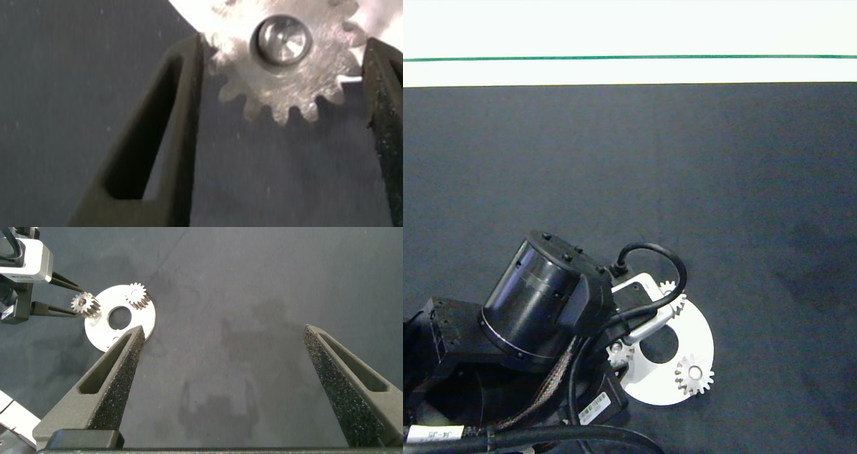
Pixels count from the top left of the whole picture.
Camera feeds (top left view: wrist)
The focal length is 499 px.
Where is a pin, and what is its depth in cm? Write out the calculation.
Location: (283, 36)
Opposite edges: (254, 41), (311, 41)
Apparent size = 311 - 254 = 57 px
Actual size ≈ 1.4 cm
Depth = focal length * actual size / apparent size = 499 * 1.4 / 57 = 12.3 cm
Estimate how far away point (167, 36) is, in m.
0.17
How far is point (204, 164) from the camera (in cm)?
18.2
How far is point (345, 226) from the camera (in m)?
0.18
